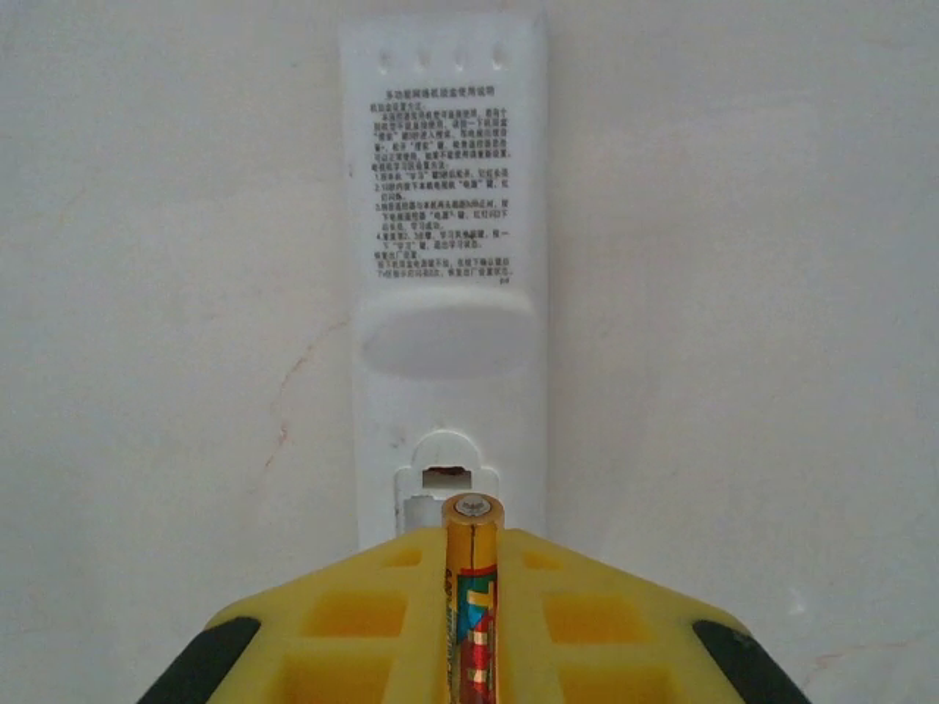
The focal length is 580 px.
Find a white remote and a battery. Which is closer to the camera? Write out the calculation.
White remote: pixel (445, 109), depth ~ 13.1 cm
Battery: pixel (474, 517), depth ~ 8.9 cm
Compare the depths: 8.9 < 13.1
Closer: battery
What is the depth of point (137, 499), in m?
0.17
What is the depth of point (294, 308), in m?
0.16
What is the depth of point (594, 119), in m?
0.14
